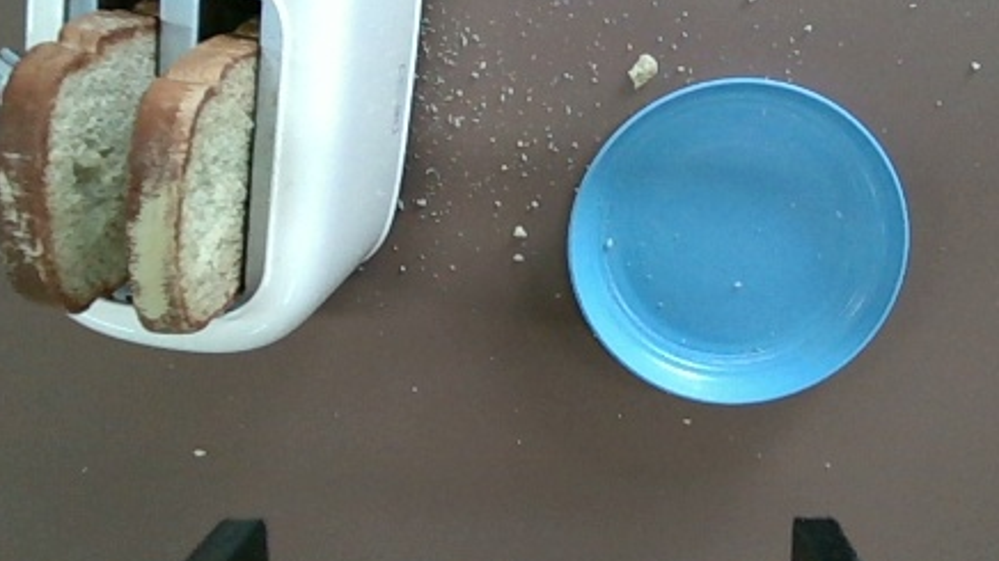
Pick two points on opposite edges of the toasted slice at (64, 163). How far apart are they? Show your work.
Real span ≈ 10.5 cm
Edge pixels: (46, 300), (85, 14)
Span in pixels = √((85 - 46)² + (300 - 14)²) = 289 px
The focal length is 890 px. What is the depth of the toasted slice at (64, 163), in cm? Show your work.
Distance = focal length · real span / span in pixels = 890 · 10.5 / 289 = 32.3 cm
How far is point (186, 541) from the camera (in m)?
0.593
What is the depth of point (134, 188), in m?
0.296
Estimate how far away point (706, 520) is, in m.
0.586
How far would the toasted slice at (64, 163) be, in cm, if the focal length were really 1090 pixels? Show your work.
Distance = focal length · real span / span in pixels = 1090 · 10.5 / 289 = 39.6 cm
